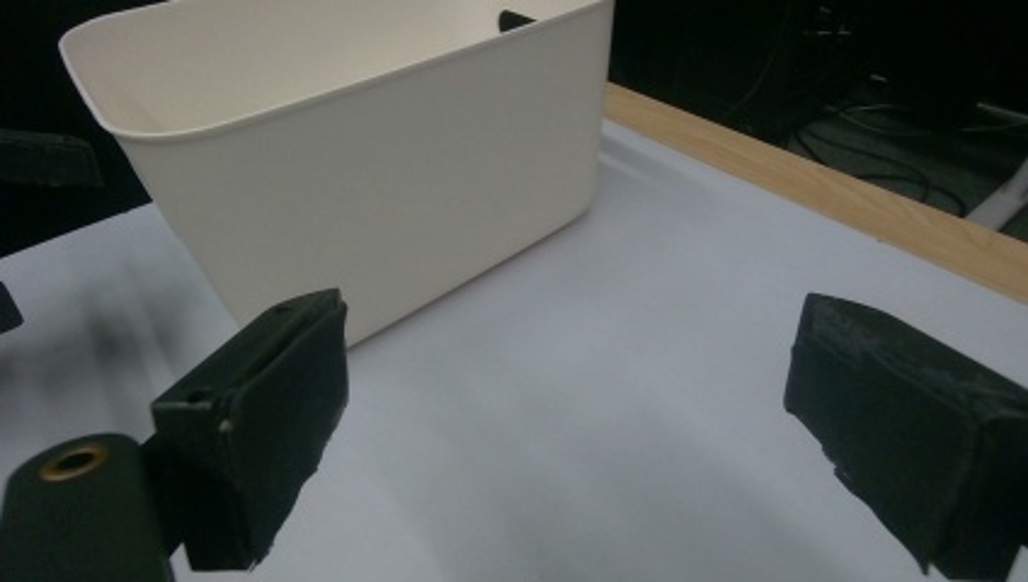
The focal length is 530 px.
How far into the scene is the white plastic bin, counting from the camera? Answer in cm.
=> 23.3 cm, roughly.
